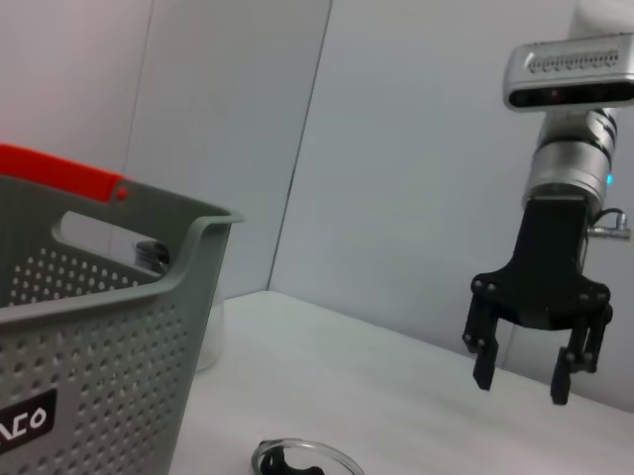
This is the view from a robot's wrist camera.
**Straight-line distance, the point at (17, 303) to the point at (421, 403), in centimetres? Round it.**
42 cm

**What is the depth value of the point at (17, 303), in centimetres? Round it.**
49 cm

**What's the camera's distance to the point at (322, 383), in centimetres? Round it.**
66 cm

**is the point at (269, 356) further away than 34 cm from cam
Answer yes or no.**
Yes

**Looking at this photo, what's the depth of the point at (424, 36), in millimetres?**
898 mm

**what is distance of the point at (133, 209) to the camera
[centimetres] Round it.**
45 cm

